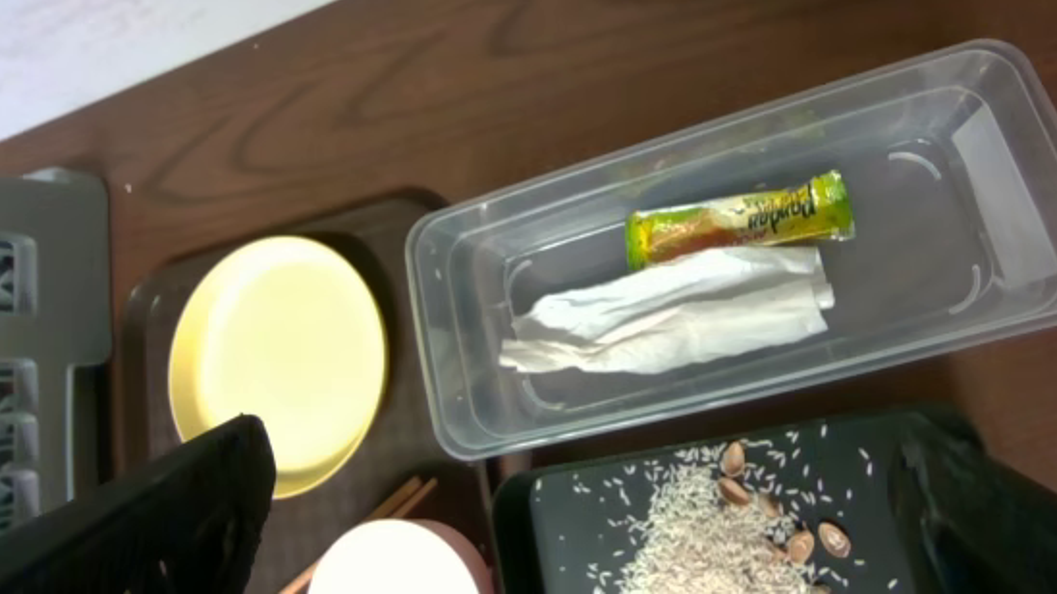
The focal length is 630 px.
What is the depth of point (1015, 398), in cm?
34.1
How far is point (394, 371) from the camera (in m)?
0.445
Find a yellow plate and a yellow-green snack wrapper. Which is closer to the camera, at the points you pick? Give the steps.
Yellow plate: pixel (280, 336), depth: about 47.3 cm
Yellow-green snack wrapper: pixel (791, 215), depth: about 36.4 cm
Compare the depths: 36.4 < 47.3
Closer to the camera: yellow-green snack wrapper
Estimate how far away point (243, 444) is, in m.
0.089
